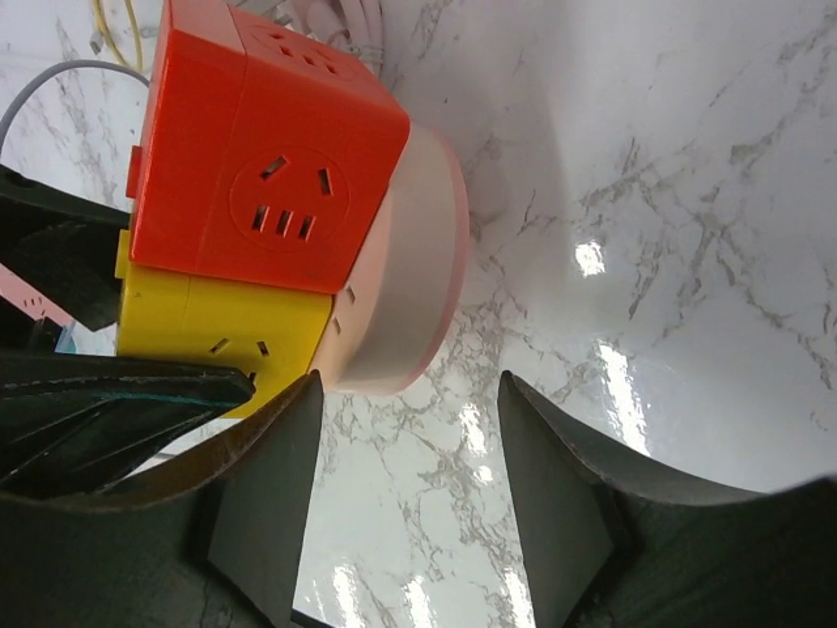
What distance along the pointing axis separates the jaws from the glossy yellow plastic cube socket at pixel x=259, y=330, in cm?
1.6 cm

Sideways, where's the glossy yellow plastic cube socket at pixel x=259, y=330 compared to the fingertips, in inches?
left 1.8 in

